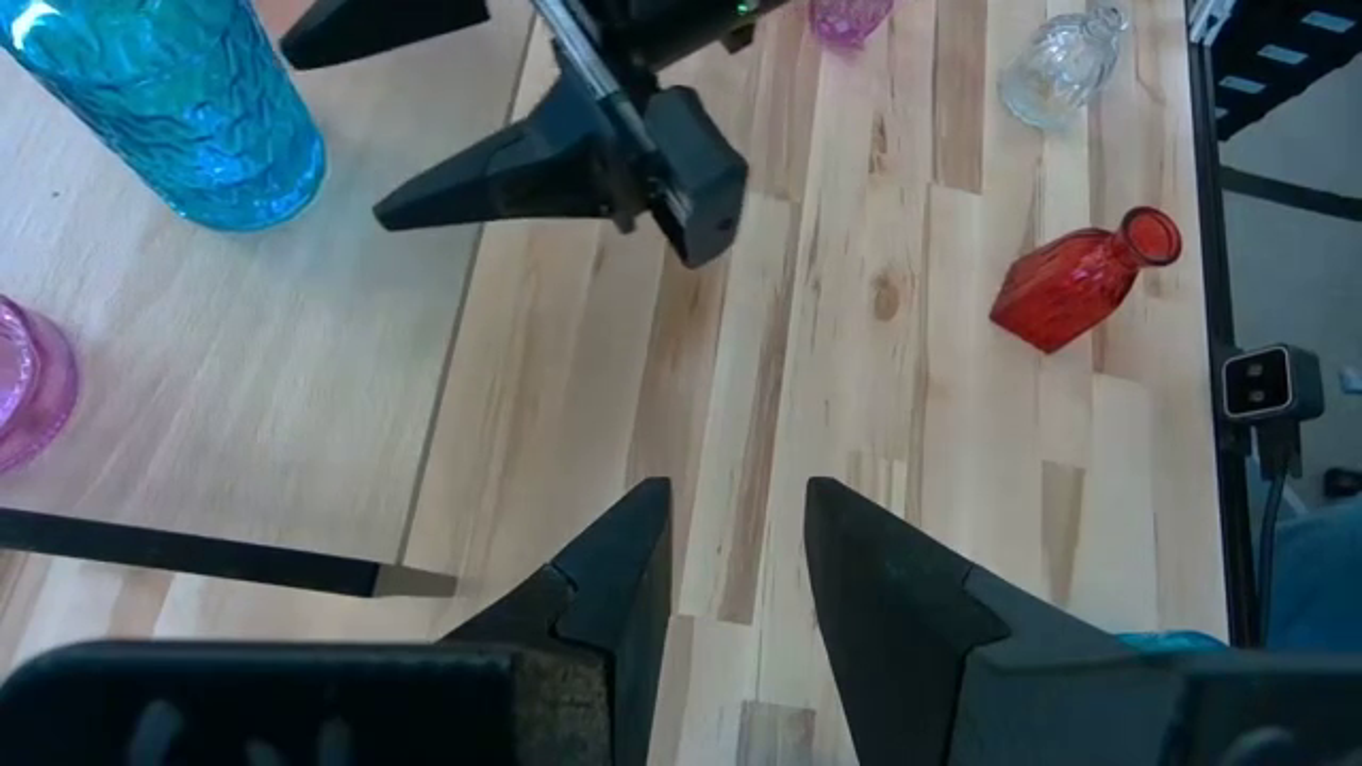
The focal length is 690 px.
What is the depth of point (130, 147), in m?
0.210
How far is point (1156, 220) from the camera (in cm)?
38.4
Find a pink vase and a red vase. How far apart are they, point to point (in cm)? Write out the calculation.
Pink vase: at (39, 379), depth: about 22.5 cm
Red vase: at (1067, 286), depth: about 42.4 cm
Offset across the image: about 45.3 cm
Depth offset = 42.4 - 22.5 = 19.9 cm
Total distance = sqrt(offset across the image^2 + depth offset^2) = sqrt(45.3^2 + 19.9^2) = 49.5 cm
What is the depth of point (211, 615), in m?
0.355
